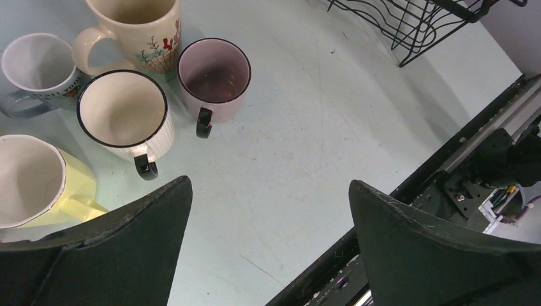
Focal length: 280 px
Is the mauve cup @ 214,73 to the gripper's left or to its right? Left.
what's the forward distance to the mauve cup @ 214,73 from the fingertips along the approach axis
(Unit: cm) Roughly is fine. 27 centimeters.
